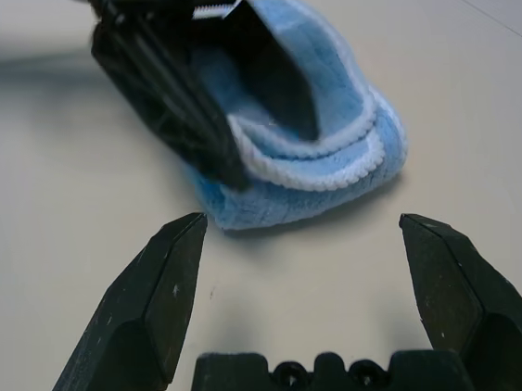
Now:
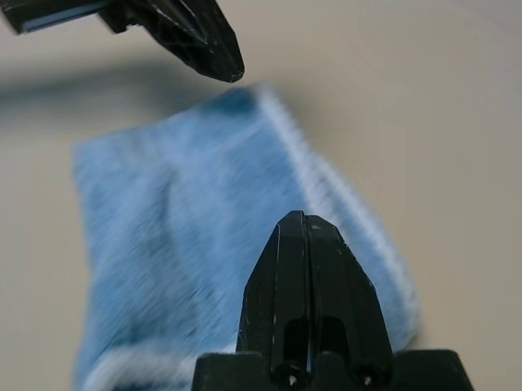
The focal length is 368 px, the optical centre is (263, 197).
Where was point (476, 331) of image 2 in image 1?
[417, 171]
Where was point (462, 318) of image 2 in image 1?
[407, 164]
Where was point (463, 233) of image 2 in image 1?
[405, 117]
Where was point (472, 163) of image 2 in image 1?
[408, 75]
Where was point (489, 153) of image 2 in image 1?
[419, 69]
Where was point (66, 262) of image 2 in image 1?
[111, 131]
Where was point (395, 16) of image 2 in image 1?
out of view
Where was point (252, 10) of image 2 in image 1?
out of view
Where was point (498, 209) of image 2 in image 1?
[427, 104]
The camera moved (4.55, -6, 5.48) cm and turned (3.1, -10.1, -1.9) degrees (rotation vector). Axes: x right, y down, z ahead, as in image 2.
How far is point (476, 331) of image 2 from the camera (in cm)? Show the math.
In image 1: (417, 171)
Lens distortion: small
With the camera's turn undone = (417, 171) rotated by (-3.1, 10.1, 1.9) degrees = (500, 196)
Disparity in y = 196 - 331 = -135 px
Pixels from centre = 196 - 197 = -1 px
Depth = (focal length · move down - pixels from centre · move ahead) / disparity = (368 · (-6) - (-1) · 5.48) / (-135) = (-2208 - (-5.48)) / (-135) = -2202.52 / (-135) = 16.3 cm
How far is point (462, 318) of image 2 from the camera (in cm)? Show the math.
In image 1: (407, 164)
Lens distortion: small
With the camera's turn undone = (407, 164) rotated by (-3.1, 10.1, 1.9) degrees = (488, 188)
Disparity in y = 188 - 318 = -130 px
Pixels from centre = 188 - 197 = -9 px
Depth = (focal length · move down - pixels from centre · move ahead) / disparity = (368 · (-6) - (-9) · 5.48) / (-130) = (-2208 - (-49.32)) / (-130) = -2158.68 / (-130) = 16.6 cm
